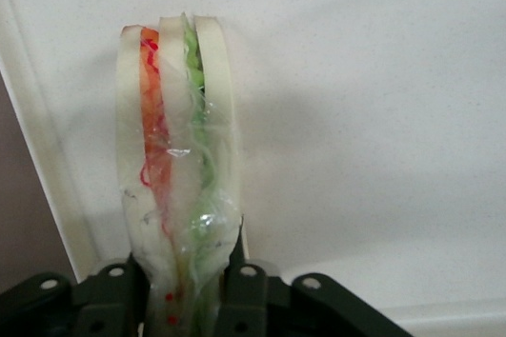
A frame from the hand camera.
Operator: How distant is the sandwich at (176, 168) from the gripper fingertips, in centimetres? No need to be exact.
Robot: 5
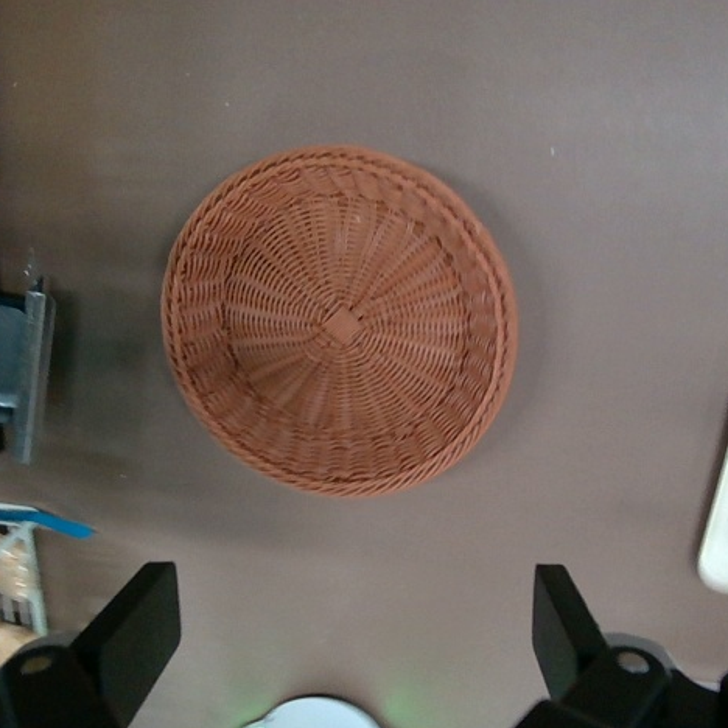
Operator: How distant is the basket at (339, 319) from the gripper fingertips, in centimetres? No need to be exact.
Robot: 38
